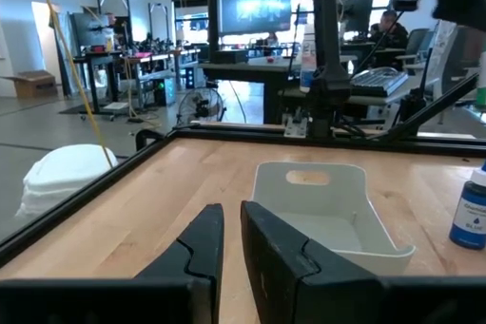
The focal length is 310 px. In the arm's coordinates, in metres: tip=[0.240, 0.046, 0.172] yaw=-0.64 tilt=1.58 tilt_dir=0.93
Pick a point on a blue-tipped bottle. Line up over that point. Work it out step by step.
Blue-tipped bottle: at (476, 205)
Spot straight below the gripper: below the picture
Error right in the picture ≈ 0.300 m
Error up in the picture ≈ 0.213 m
Picture right, in the arm's axes = (cos(yaw), sin(yaw)) = (cos(-0.64), sin(-0.64)) = (0.802, -0.597)
Picture up, in the arm's axes = (-sin(yaw), cos(yaw)) = (0.597, 0.802)
Move = error right × picture right + error up × picture up = 0.300 × (0.802, -0.597) + 0.213 × (0.597, 0.802) = (0.368, -0.008) m
New position = tip + move = (0.240, 0.046) + (0.368, -0.008) = (0.608, 0.038) m
Length of the move = √(0.368² + (-0.008)²) = 0.368 m
Already lined up (within 0.02 m)? 0.368 ≥ 0.02, so no
